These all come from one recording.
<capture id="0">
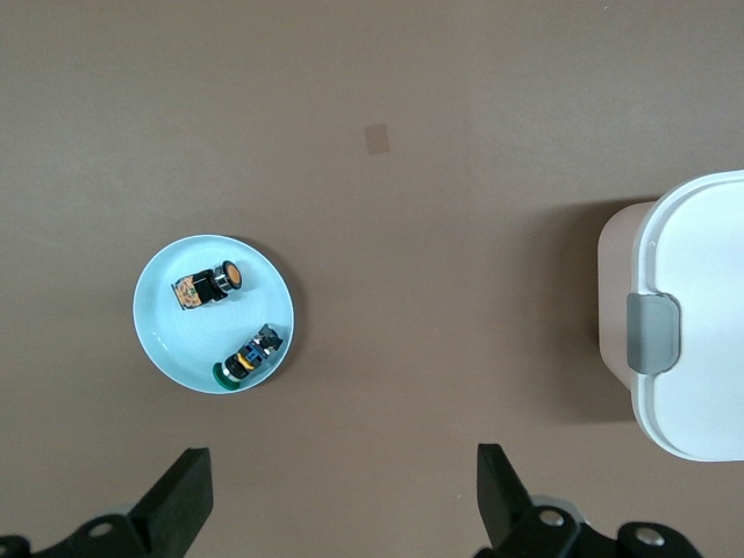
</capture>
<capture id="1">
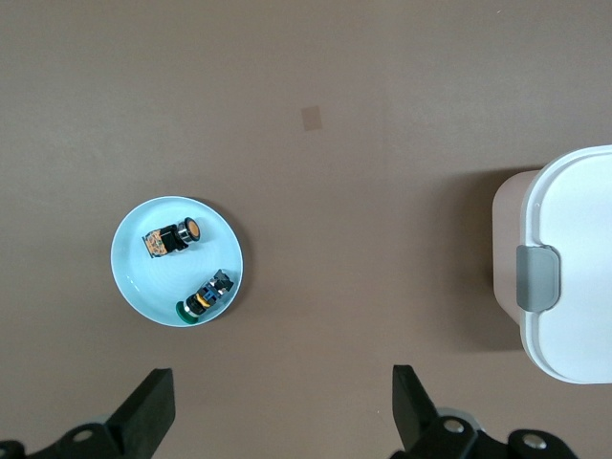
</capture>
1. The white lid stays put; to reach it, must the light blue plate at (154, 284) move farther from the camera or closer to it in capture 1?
closer
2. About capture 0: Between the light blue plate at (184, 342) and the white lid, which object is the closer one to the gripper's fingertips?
white lid
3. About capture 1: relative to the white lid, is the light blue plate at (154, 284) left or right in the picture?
left
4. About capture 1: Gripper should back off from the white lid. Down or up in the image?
down
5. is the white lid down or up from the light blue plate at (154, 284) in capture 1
up
